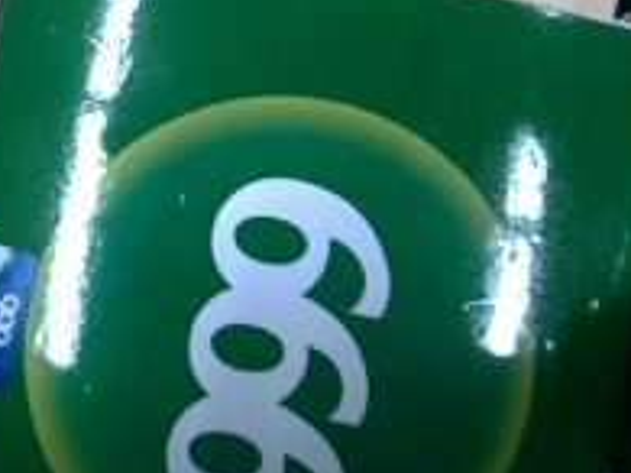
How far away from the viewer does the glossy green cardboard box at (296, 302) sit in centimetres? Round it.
The camera is 8cm from the glossy green cardboard box at (296, 302).
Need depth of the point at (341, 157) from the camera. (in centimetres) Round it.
8cm from the camera.
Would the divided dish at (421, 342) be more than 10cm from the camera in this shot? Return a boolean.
There isn't a divided dish in this view.
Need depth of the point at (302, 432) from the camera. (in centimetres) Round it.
Close to 8cm.
